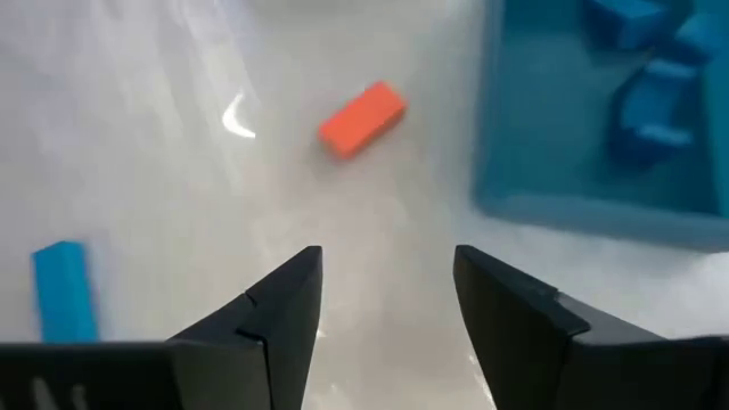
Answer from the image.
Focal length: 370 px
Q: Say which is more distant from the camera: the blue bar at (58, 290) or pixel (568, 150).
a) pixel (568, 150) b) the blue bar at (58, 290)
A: a
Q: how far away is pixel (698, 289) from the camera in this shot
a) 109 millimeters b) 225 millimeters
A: b
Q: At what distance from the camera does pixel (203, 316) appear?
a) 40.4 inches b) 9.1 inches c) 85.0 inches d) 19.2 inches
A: b
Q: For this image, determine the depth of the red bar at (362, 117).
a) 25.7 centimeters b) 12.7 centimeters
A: a
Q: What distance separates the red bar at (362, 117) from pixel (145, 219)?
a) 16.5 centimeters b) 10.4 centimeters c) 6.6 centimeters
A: a
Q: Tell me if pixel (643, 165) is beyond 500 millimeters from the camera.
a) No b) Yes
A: a
